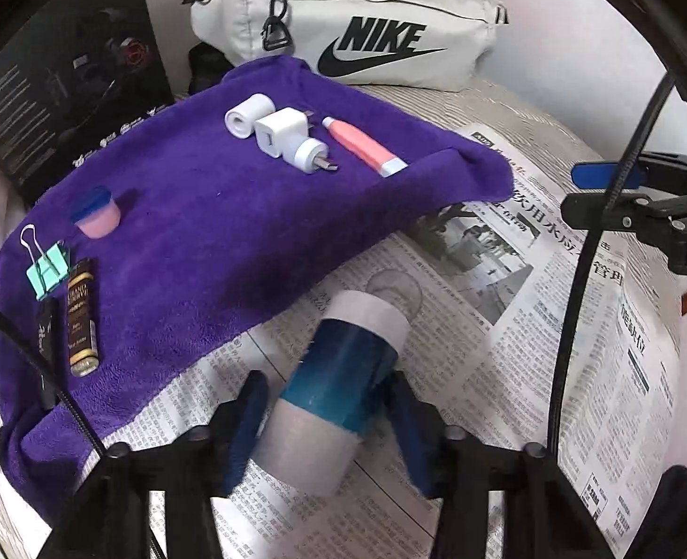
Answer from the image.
Q: Next, the distance between the point at (389, 195) and the point at (211, 153).
A: 0.073 metres
B: 0.035 metres
C: 0.153 metres
D: 0.319 metres
A: C
Q: More than 0.065 metres between the camera and the point at (389, 195)?
A: No
B: Yes
A: B
Q: Estimate depth: the point at (161, 508).
A: 0.033 metres
B: 0.084 metres
C: 0.053 metres
D: 0.021 metres
A: B
Q: Distance of the point at (406, 141) from camera < 0.3 metres?
A: Yes
B: No
A: A
Q: The point at (186, 420) is it farther from camera than the point at (211, 153)?
A: No
B: Yes
A: A
Q: Which sits further from the lens, the point at (204, 363) or the point at (337, 521)?
A: the point at (204, 363)
B: the point at (337, 521)
A: A
